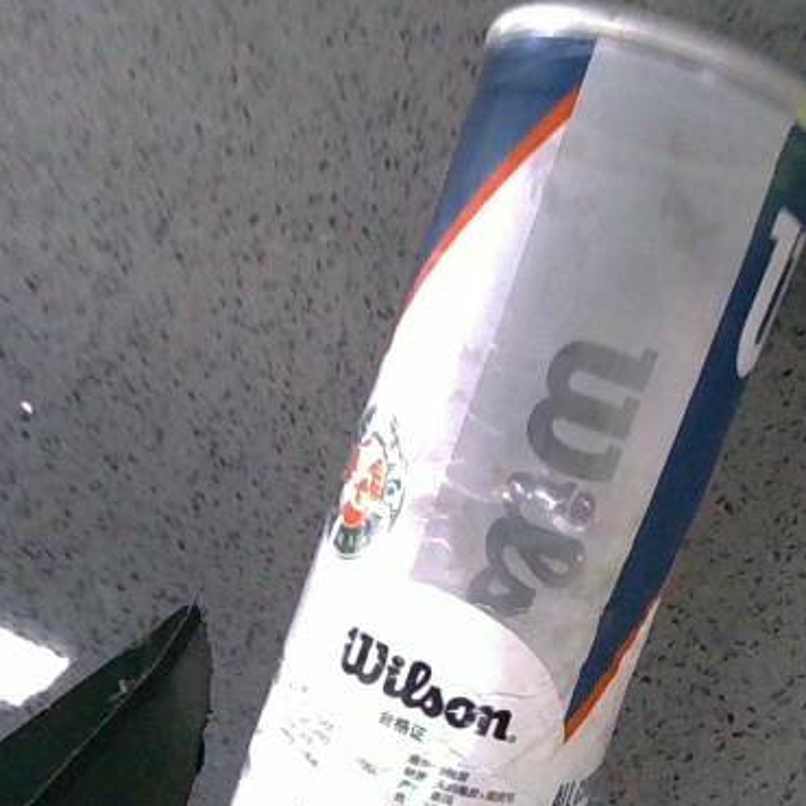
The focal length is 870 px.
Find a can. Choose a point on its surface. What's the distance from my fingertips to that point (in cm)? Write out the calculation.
Where the fingertips would meet: at (552, 636), depth ≈ 10.0 cm
Can: at (641, 168), depth ≈ 14.2 cm
Forward = object depth - fingertip depth = 14.2 - 10.0 = 4.2 cm
Right of the fingertips ≈ 1.8 cm
Down from the fingertips ≈ -6.7 cm
Total distance = √(forward² + right² + down²) = √(4.2² + 1.8² + (-6.7)²) = 8.1 cm
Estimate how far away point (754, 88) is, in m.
0.142
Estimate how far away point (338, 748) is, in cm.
16.0
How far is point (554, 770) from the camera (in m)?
0.161
